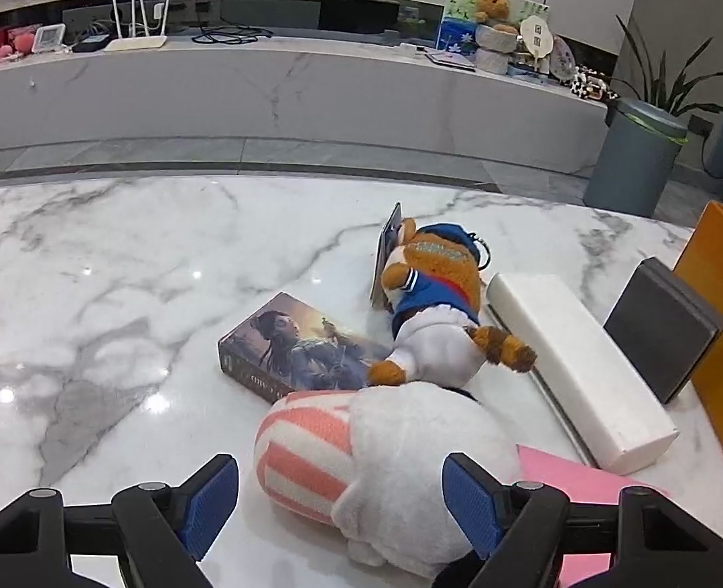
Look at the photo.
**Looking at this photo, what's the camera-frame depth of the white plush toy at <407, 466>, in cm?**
16

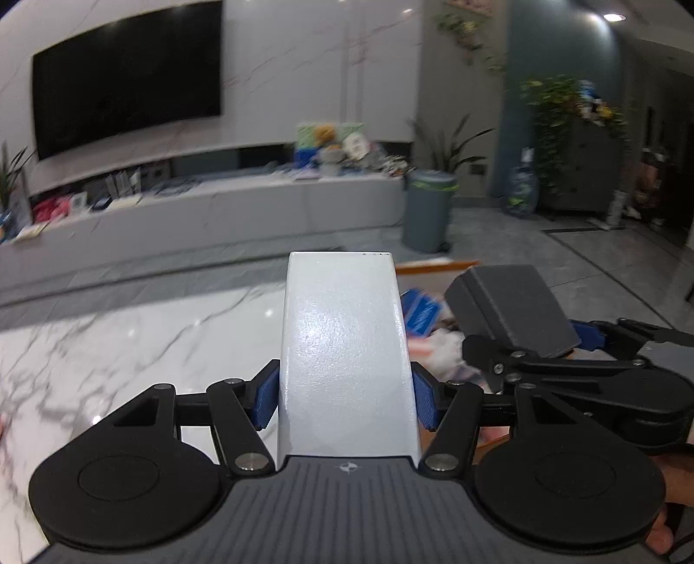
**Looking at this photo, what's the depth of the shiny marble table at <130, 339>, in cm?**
43

